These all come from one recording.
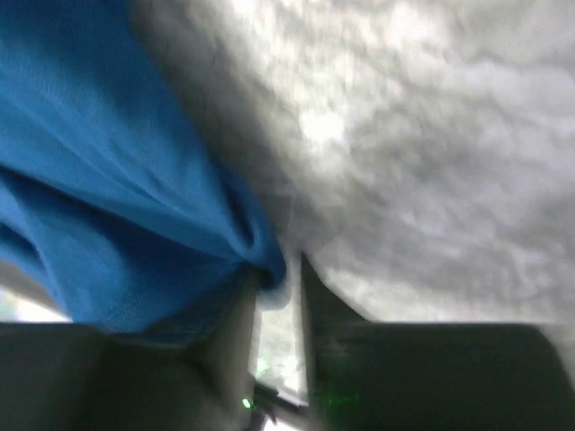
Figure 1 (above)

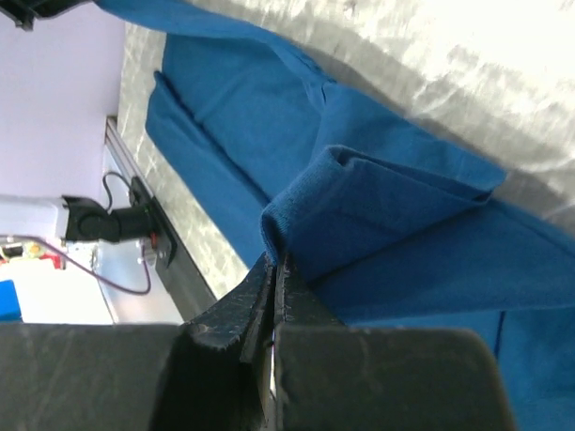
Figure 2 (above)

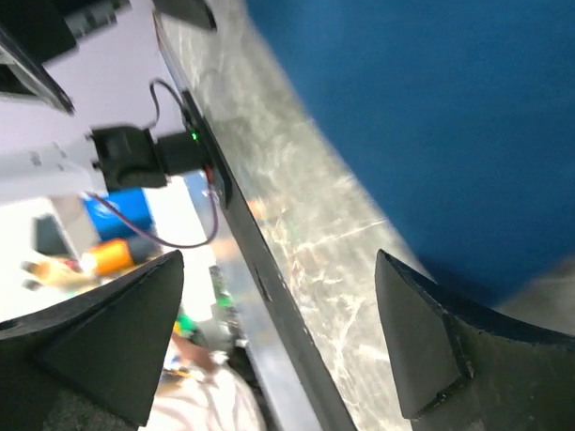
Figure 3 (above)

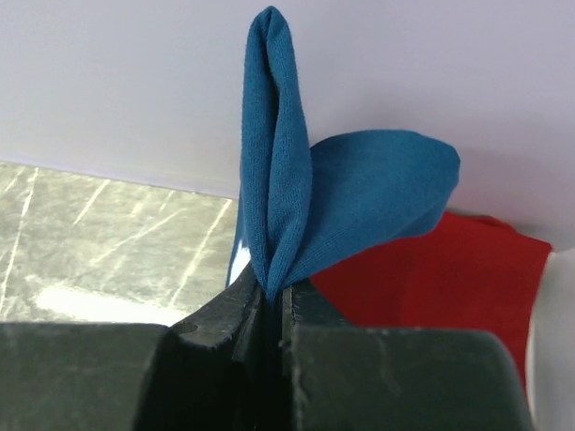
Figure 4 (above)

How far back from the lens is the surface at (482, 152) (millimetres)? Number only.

246

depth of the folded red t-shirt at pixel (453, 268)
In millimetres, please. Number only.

337

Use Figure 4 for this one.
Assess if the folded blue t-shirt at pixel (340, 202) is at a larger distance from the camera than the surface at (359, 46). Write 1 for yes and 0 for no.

0

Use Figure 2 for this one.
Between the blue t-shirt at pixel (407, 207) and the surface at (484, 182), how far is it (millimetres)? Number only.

76

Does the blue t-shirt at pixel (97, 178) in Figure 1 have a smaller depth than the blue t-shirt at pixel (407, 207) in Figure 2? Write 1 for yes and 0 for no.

1

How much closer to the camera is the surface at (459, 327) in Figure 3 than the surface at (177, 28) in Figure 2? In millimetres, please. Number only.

323

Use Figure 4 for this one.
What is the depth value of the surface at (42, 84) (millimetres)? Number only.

270

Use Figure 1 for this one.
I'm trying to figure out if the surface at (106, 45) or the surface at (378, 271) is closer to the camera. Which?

surface at (106, 45)

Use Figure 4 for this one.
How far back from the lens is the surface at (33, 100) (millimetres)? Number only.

296

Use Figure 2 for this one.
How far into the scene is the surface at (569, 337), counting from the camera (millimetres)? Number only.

210

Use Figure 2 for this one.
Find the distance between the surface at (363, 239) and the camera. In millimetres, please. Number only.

171

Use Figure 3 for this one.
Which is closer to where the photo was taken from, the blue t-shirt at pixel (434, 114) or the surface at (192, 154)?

blue t-shirt at pixel (434, 114)

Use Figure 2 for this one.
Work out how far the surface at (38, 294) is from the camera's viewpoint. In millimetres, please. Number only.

2104

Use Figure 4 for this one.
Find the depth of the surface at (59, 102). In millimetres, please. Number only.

290

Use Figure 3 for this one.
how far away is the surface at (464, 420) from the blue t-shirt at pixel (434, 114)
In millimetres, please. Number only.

93

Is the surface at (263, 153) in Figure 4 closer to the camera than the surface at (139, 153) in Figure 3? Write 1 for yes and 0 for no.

1

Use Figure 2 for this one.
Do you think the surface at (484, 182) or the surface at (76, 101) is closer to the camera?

surface at (484, 182)

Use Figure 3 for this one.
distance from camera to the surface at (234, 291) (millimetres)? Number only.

806

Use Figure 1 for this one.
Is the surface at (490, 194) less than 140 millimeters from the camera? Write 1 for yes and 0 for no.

1

